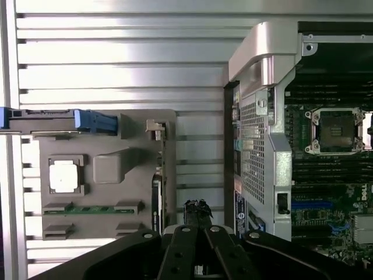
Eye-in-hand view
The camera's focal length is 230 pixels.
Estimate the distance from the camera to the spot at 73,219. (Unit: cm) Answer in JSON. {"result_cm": 36.8}
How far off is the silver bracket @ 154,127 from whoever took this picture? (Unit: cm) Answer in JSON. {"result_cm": 25.0}
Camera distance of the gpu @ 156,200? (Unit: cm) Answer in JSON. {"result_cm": 29.8}
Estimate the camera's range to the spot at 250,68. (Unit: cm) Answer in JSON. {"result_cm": 25.1}
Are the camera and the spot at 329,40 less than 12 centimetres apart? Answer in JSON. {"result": false}
